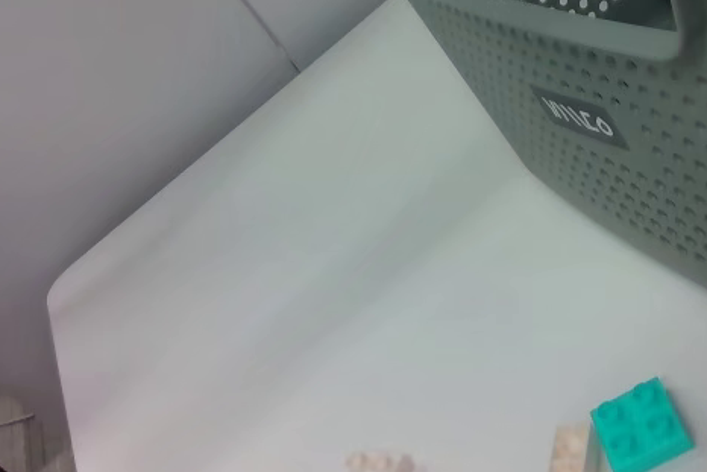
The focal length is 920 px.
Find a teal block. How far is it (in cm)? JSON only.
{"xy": [642, 434], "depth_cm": 35.6}
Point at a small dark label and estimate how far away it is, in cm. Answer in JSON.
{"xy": [584, 117], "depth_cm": 35.0}
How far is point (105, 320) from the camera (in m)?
0.698
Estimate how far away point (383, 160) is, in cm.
63.9
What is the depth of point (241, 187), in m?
0.733
